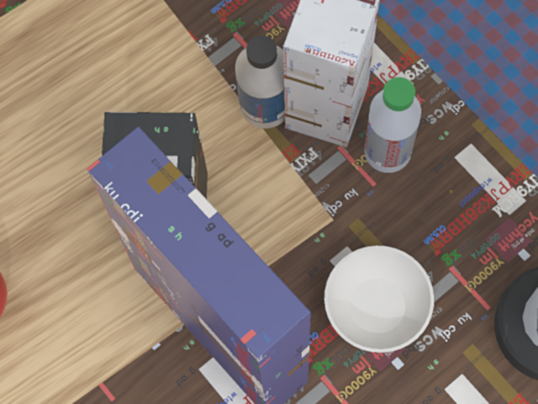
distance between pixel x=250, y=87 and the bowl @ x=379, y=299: 0.25 m.
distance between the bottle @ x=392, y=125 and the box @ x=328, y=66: 0.10 m.
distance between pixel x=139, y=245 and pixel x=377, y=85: 0.39 m.
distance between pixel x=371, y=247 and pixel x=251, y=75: 0.21 m.
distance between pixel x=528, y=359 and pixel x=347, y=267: 0.20 m.
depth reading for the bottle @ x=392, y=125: 1.21 m.
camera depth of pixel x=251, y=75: 1.23 m.
